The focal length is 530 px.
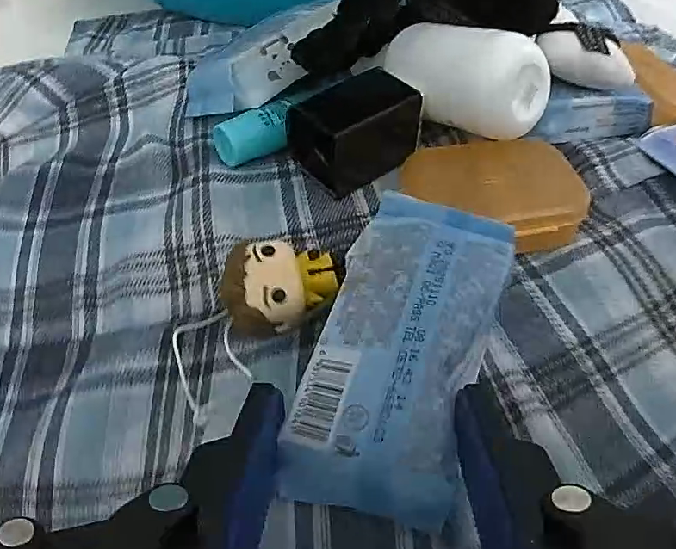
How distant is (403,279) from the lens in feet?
0.40

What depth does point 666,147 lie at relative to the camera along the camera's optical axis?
195 millimetres

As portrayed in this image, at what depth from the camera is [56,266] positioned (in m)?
0.17

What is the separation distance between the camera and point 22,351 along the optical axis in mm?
147

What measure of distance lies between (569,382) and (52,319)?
16.3cm

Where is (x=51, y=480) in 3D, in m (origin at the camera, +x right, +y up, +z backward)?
(-0.080, -0.057, -0.122)

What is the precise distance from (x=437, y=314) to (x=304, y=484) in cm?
4.8

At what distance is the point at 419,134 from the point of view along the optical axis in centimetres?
19.2

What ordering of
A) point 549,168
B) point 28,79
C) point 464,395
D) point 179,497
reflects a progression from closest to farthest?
point 179,497
point 464,395
point 549,168
point 28,79

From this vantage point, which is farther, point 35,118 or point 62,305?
point 35,118

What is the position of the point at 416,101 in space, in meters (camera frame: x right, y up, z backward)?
(0.027, 0.061, -0.177)

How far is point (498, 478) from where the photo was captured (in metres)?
0.09

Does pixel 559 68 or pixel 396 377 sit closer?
pixel 396 377

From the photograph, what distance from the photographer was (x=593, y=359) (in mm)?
146

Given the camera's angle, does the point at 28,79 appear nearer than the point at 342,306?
No

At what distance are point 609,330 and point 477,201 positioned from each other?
0.06 meters

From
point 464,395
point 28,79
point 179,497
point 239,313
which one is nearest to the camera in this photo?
point 179,497

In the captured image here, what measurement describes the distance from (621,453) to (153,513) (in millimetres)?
121

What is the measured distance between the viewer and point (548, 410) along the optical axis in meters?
0.14

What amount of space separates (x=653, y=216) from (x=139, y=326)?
0.622 ft

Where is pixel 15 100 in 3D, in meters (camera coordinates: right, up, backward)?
(-0.148, 0.078, -0.199)

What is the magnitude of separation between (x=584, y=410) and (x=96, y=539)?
0.13 meters

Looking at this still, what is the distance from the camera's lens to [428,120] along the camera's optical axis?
189 mm
